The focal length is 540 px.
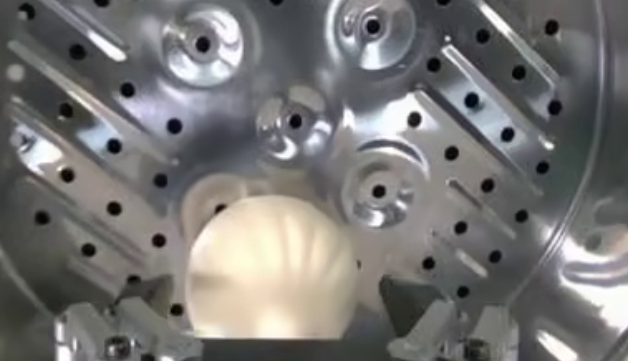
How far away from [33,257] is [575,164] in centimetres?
24.9

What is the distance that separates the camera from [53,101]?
215 millimetres

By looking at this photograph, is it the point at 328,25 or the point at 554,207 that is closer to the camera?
the point at 328,25

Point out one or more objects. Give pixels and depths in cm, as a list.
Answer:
- tray (214, 35): 22.0 cm
- baozi (272, 267): 23.5 cm

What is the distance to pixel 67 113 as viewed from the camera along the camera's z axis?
0.217 m

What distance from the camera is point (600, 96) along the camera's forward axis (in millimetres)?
255

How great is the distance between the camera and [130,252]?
23.9cm

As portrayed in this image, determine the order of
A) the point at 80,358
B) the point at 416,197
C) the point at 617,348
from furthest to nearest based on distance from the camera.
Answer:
the point at 416,197, the point at 617,348, the point at 80,358

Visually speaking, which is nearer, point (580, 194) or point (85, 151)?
point (85, 151)

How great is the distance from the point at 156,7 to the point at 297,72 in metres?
0.064

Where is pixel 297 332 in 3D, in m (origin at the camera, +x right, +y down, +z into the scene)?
(-0.008, 0.065, 0.235)

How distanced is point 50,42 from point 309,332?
162 millimetres

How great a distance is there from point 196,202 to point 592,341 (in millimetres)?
167

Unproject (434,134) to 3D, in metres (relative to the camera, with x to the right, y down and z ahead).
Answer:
(0.053, -0.020, 0.248)

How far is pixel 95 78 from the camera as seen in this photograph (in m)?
0.216

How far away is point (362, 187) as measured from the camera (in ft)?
0.810

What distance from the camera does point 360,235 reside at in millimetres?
253

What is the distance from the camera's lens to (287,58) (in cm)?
22.7
